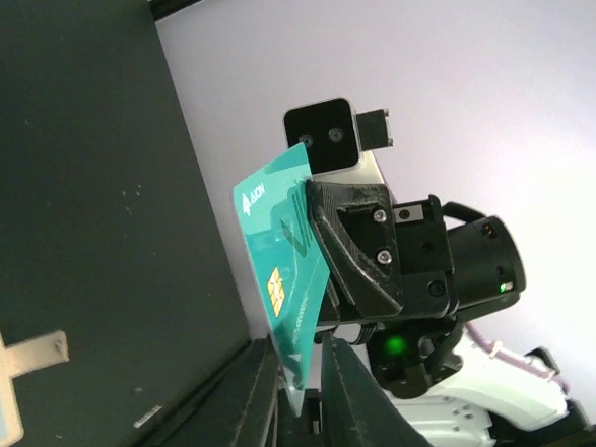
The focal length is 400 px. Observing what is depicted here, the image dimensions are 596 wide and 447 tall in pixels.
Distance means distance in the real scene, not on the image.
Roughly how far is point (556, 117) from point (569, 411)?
501mm

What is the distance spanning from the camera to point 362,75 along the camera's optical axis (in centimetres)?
75.6

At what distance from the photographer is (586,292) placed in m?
0.674

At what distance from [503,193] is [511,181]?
2.5cm

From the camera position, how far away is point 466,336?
36.4 centimetres

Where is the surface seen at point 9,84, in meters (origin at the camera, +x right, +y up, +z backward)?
(-0.272, 0.131, -0.370)

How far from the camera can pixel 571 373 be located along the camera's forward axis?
26.89 inches

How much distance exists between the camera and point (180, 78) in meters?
0.829

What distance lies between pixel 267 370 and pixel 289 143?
169 mm

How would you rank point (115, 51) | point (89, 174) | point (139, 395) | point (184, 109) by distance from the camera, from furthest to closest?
1. point (184, 109)
2. point (115, 51)
3. point (89, 174)
4. point (139, 395)

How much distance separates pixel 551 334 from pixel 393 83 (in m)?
0.529

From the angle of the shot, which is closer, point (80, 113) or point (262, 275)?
point (262, 275)

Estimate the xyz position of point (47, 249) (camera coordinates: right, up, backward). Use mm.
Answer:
(-224, -23, -353)

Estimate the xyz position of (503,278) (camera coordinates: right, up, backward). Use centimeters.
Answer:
(13.1, -3.5, -25.3)

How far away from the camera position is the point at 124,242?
46.1 cm

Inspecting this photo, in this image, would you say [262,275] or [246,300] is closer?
[262,275]

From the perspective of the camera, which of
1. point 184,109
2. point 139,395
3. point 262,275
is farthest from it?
point 184,109

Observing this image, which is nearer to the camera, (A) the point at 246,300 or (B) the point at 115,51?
(B) the point at 115,51

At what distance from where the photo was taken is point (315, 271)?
136mm

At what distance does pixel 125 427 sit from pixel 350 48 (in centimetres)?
70.6

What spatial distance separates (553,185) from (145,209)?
666 millimetres

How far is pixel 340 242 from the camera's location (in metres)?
0.147

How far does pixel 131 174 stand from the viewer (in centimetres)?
51.9
